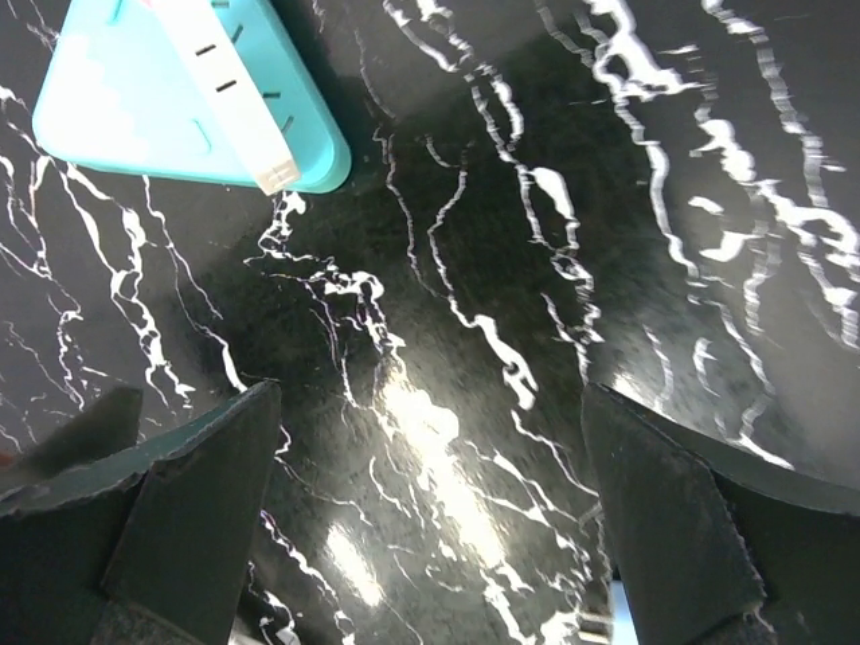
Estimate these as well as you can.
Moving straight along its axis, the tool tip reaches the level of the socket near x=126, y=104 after 14 cm.
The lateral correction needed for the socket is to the left.
